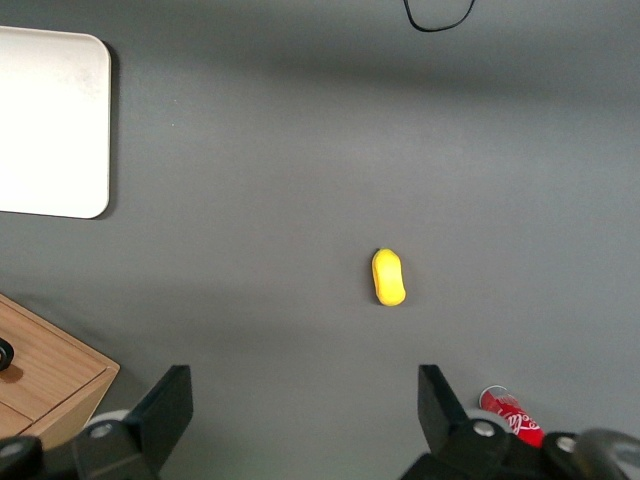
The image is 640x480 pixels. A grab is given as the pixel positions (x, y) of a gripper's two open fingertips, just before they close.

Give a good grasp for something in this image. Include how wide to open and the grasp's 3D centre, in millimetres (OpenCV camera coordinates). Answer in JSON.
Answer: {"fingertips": [[366, 279], [405, 273]], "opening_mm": 60, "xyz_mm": [92, 54, 580]}

